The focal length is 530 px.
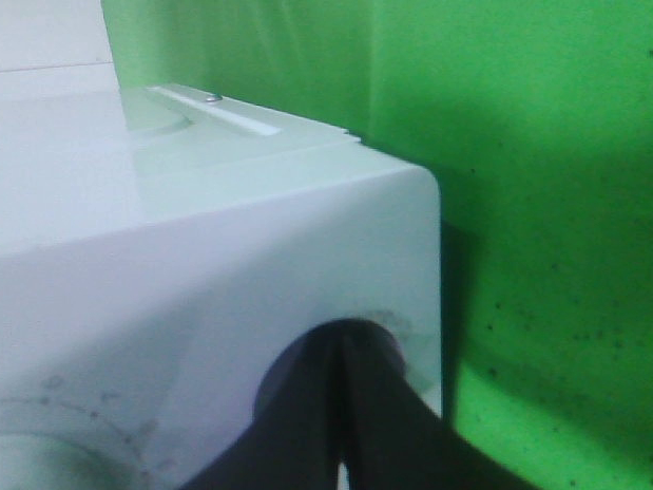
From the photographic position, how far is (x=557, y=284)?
0.102 m

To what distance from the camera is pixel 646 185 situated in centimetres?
8.4

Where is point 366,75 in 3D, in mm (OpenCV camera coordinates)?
(11, -48, 147)

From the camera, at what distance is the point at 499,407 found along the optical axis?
0.403 ft

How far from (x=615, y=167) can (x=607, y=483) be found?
60mm

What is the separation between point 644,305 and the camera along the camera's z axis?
89 mm

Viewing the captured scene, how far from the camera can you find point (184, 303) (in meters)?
0.090

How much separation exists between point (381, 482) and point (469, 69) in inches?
3.39

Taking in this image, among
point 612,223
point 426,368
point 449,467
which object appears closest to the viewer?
point 449,467

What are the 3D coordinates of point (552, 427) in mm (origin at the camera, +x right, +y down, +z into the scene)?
(46, 37, 111)

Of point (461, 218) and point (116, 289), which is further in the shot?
point (461, 218)

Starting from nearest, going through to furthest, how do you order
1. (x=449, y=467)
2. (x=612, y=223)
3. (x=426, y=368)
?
(x=449, y=467) → (x=612, y=223) → (x=426, y=368)

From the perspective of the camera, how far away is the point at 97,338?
85mm

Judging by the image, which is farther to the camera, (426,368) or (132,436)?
(426,368)

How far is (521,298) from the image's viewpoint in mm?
110

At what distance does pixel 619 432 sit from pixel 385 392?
45 millimetres

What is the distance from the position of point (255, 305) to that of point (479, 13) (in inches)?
2.92

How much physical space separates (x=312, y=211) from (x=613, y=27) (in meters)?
0.057

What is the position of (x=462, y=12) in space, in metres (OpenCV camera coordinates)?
(0.029, -0.049, 0.111)

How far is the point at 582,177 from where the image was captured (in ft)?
0.307

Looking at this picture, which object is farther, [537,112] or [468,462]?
[537,112]

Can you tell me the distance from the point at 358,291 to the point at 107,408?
0.048m

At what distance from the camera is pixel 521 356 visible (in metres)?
0.113
